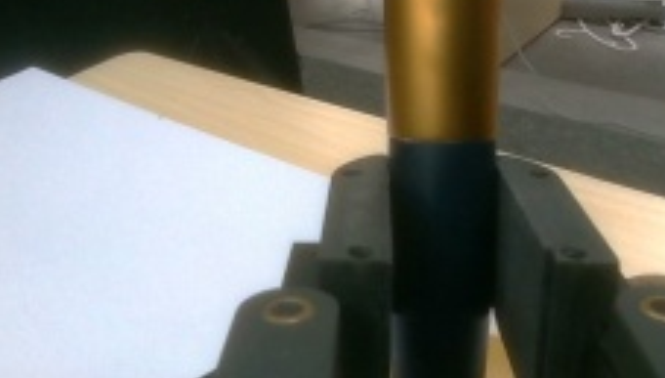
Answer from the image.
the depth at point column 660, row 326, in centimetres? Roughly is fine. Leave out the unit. 6
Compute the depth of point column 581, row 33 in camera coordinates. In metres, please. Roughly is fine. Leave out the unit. 2.17
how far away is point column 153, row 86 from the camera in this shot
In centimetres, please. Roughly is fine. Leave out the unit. 57
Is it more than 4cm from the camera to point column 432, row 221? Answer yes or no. Yes.
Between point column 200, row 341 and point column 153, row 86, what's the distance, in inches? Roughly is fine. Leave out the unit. 13
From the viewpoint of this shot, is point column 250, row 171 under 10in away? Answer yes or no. No.
